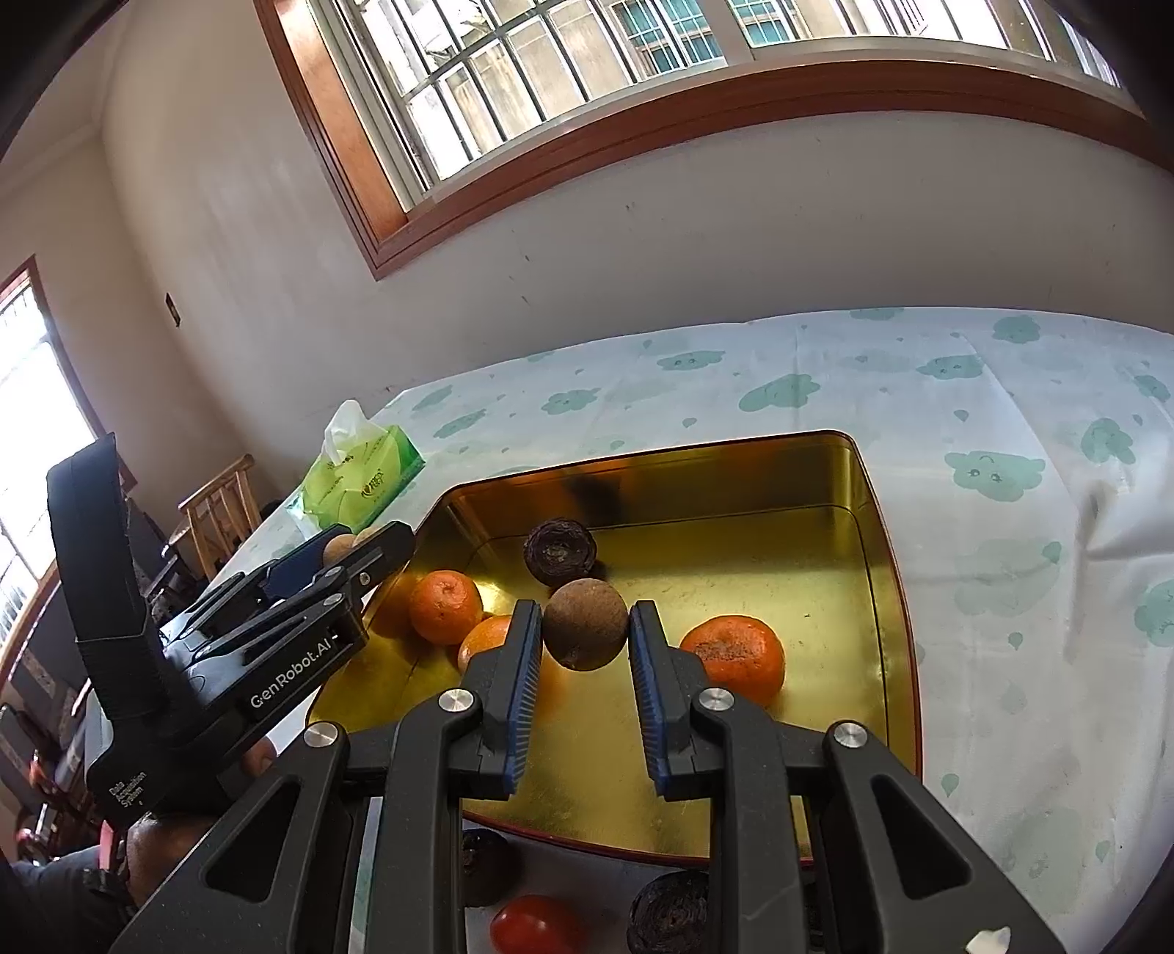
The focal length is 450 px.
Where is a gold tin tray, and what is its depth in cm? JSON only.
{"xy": [768, 528], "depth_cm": 22.3}
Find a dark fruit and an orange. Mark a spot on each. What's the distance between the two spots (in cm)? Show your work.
Dark fruit: pixel (560, 548), depth ≈ 23.7 cm
Orange: pixel (739, 650), depth ≈ 14.5 cm
Offset in the image plane ≈ 7.2 cm
Depth offset = 23.7 - 14.5 = 9.2 cm
Straight-line distance = sqrt(offset in the image plane^2 + depth offset^2) = sqrt(7.2^2 + 9.2^2) = 11.7 cm
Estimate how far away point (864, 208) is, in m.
0.373
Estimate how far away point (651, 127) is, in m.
0.415
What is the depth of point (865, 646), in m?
0.153
